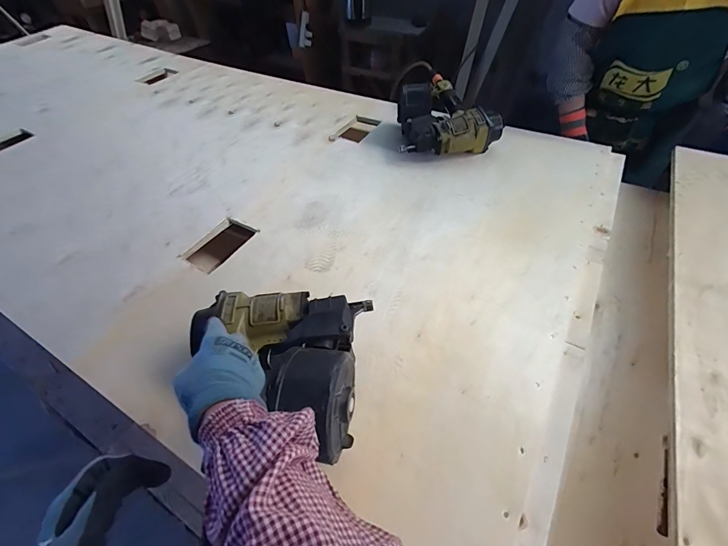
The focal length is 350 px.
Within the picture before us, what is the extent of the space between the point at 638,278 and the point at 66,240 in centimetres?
125.0

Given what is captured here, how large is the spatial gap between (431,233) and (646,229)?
0.544m

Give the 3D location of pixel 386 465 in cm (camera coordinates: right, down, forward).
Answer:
(2.9, 24.9, 45.1)

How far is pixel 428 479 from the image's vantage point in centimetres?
44.3

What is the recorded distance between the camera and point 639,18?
0.862 m

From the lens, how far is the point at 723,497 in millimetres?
406

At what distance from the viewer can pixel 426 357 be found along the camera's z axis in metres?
0.560

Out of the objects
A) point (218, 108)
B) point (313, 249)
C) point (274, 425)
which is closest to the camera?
point (274, 425)

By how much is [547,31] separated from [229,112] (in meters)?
1.685

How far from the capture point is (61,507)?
30.7cm

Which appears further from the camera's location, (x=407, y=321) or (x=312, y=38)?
(x=312, y=38)

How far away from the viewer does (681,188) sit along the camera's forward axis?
31.00 inches

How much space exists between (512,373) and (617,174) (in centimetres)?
64.3

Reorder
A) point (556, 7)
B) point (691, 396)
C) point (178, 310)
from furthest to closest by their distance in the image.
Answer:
point (556, 7) > point (178, 310) > point (691, 396)

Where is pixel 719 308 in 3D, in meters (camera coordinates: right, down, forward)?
(0.593, 0.060, 0.580)

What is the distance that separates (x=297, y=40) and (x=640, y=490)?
2.501m

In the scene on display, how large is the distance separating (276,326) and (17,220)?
806mm

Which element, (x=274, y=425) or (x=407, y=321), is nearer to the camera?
(x=274, y=425)

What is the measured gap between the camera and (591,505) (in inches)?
19.57

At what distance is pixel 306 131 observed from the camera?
104.5cm

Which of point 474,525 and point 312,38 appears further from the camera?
point 312,38

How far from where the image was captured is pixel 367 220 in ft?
2.544

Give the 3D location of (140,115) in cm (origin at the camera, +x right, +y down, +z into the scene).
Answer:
(-72.8, -51.2, 113.3)
